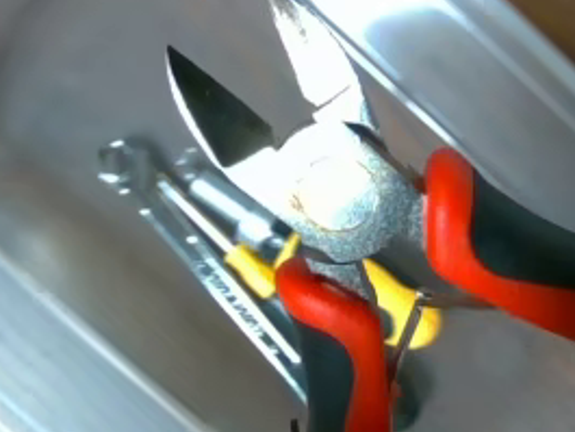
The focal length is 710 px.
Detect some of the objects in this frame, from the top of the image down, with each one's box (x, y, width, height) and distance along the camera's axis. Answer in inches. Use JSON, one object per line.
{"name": "silver wrench", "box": [98, 137, 208, 262], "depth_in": 11.3}
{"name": "yellow handled tool", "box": [178, 154, 265, 196], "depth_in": 11.0}

